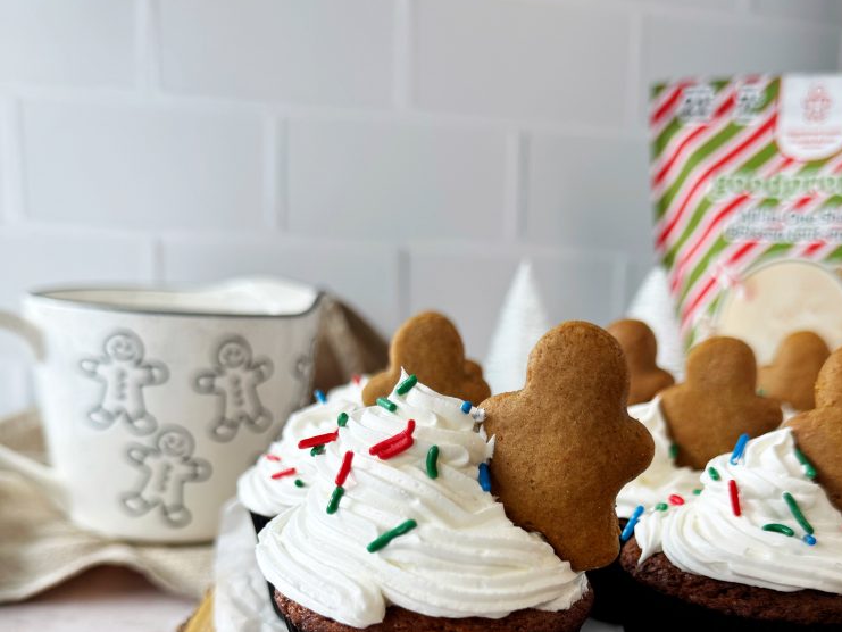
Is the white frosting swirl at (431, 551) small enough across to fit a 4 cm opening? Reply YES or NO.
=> NO
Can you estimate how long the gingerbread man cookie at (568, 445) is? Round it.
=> ~5 cm
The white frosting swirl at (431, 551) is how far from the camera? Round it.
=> ~35 cm
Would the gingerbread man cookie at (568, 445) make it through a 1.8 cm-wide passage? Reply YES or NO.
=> NO
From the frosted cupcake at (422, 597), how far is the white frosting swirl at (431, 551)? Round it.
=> ~1 cm
